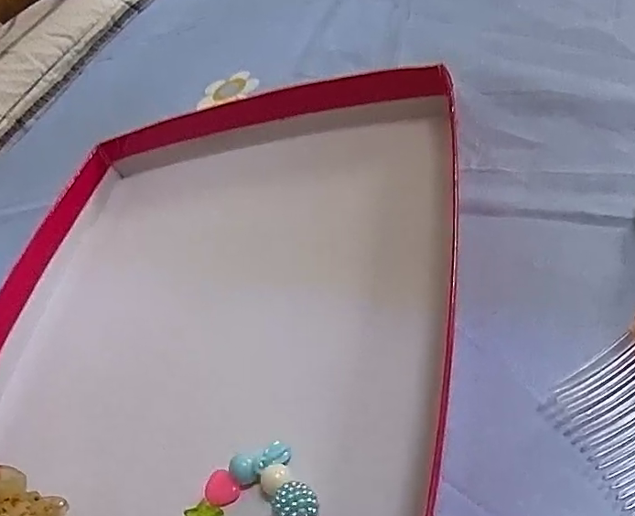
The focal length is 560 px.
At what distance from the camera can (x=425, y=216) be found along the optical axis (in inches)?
8.78

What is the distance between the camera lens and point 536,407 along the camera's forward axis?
15.2cm

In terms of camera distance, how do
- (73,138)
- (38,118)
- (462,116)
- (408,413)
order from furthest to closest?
(38,118) → (73,138) → (462,116) → (408,413)

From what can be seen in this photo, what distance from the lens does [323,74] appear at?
0.339 meters

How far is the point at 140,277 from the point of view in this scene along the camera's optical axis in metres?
0.258

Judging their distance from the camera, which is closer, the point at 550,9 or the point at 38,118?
the point at 550,9

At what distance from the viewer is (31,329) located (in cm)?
25.8

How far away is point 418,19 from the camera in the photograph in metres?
0.352

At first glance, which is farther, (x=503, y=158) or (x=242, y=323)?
(x=503, y=158)

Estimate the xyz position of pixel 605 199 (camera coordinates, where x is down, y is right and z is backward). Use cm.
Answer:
(-2.8, 11.3, -20.2)

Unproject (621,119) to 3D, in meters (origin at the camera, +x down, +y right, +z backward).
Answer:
(-0.071, 0.140, -0.230)

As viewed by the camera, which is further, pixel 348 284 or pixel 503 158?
pixel 503 158

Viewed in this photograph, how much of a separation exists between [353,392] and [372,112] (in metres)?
0.161

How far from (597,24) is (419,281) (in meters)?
0.223

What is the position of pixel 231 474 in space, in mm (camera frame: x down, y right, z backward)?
(67, -26, -164)

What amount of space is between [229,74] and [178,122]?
0.095 metres

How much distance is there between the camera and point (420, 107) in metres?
0.274

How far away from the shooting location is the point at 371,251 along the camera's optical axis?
0.219m

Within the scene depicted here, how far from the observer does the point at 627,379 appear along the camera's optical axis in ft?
0.482

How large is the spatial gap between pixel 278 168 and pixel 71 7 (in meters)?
0.504

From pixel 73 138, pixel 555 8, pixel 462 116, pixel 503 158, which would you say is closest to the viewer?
pixel 503 158

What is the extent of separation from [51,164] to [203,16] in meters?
0.218

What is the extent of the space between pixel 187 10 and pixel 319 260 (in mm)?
447
